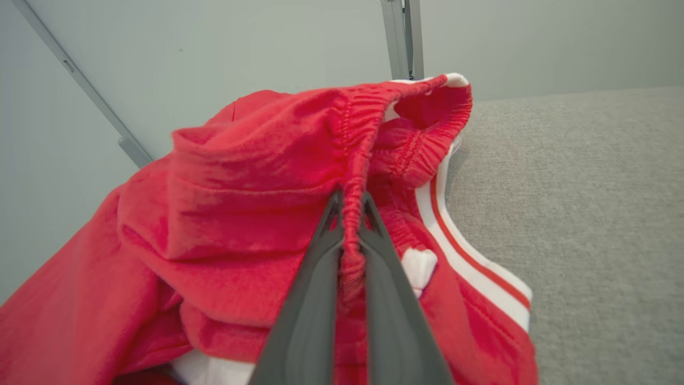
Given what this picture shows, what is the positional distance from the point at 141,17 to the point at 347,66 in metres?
0.46

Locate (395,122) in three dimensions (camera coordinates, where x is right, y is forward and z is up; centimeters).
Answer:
(2.5, 12.4, 3.0)

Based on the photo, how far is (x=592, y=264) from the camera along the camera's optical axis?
0.293 feet

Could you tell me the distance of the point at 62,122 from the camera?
70.6 cm

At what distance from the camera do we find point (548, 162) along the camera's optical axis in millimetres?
129

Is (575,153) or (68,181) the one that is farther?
(68,181)

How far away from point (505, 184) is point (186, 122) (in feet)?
2.67

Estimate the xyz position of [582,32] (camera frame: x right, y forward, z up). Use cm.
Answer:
(39.2, 40.5, 24.9)

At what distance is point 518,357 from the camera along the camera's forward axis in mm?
72

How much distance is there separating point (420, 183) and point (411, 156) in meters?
0.01

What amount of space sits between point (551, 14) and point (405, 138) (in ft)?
1.59

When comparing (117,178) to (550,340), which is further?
(117,178)

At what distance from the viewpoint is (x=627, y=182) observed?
10.9 centimetres

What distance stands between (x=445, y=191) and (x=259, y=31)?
53.2cm

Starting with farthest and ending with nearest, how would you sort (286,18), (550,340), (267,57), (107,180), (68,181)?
1. (107,180)
2. (68,181)
3. (267,57)
4. (286,18)
5. (550,340)

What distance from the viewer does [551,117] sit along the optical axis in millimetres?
157

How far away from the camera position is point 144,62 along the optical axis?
2.044 ft

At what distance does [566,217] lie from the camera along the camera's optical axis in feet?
0.34

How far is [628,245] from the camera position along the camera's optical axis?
9.0 cm

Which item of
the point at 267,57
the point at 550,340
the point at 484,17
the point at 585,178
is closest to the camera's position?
the point at 550,340

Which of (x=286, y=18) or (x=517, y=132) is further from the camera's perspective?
(x=286, y=18)

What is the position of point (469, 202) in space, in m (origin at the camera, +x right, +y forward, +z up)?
(0.061, 0.124, -0.008)

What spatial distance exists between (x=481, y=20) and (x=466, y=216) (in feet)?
1.51
